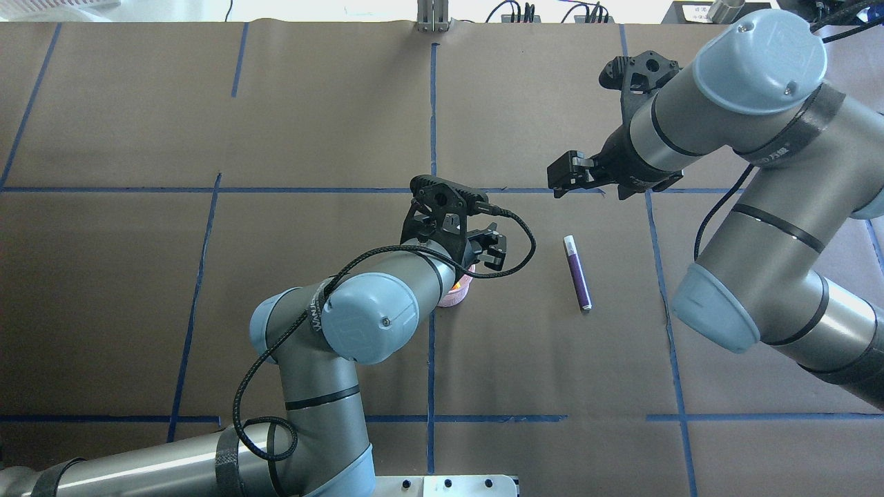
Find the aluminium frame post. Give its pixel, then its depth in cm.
(432, 15), 99.2 cm
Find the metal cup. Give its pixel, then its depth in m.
(722, 12), 1.075 m
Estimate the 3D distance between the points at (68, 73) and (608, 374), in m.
1.193
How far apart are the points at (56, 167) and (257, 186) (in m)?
0.379
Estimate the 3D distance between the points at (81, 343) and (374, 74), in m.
0.710
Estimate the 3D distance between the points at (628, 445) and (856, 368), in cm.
40.7
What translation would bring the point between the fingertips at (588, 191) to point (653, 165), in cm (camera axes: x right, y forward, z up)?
0.9, -18.4, 0.4
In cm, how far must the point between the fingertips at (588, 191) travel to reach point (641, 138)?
19.7
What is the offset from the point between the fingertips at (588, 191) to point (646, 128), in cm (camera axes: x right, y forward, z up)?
-0.7, -20.5, 3.4
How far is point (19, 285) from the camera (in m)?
0.824
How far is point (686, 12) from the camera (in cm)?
109.4
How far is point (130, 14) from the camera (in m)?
1.171
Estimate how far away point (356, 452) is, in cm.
47.1
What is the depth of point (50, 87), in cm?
97.5
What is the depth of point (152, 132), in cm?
93.7
